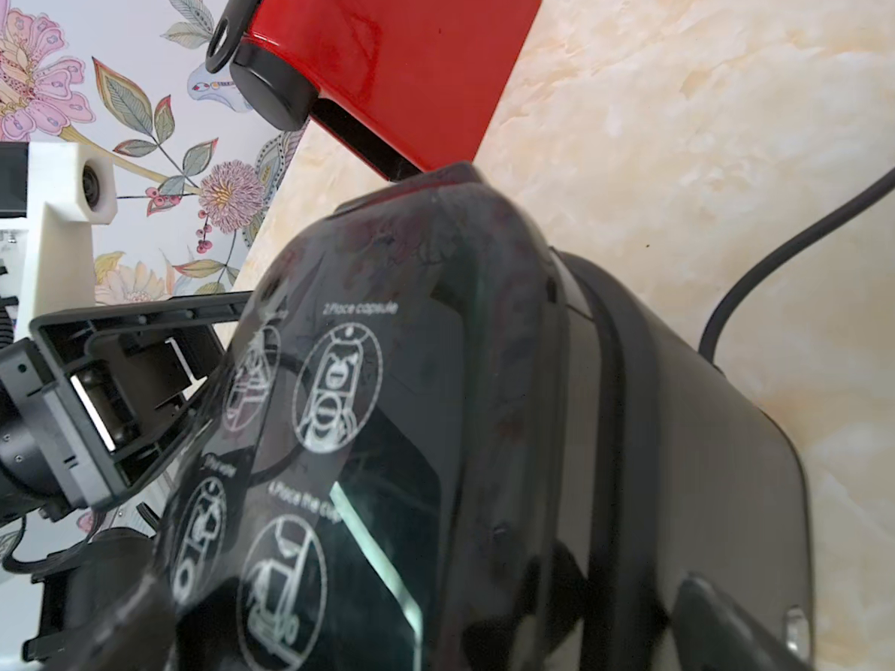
To grasp the red coffee machine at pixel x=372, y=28, the jaws have to slide left.
By my estimate, the red coffee machine is 35.8 cm from the camera.
